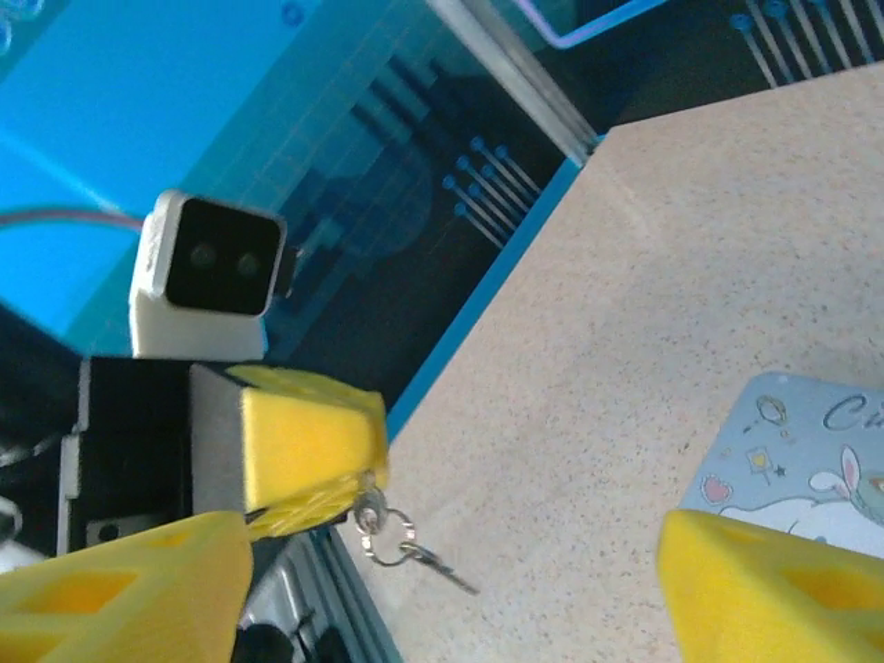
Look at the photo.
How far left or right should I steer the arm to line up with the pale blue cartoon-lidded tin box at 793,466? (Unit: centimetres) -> right by 17.8 cm
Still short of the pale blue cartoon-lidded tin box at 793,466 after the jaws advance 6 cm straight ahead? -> yes
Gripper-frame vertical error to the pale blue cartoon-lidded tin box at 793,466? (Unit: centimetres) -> down by 11.0 cm
